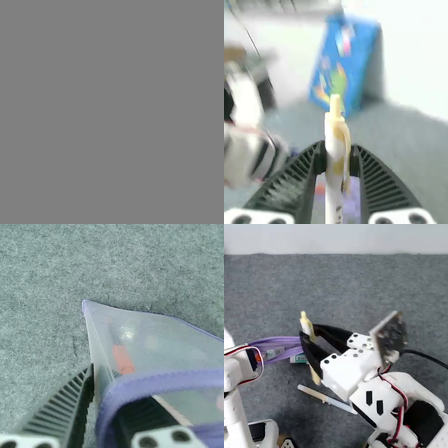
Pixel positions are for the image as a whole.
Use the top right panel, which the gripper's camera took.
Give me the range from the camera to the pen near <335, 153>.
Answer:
The camera is 5.0 in from the pen near <335, 153>.
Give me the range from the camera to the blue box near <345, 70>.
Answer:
The camera is 23.5 in from the blue box near <345, 70>.
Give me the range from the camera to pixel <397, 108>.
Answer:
The camera is 23.3 in from pixel <397, 108>.
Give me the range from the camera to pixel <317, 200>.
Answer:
The camera is 16.0 in from pixel <317, 200>.
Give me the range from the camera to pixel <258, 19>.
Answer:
The camera is 38.1 in from pixel <258, 19>.
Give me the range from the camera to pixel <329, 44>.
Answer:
The camera is 25.2 in from pixel <329, 44>.
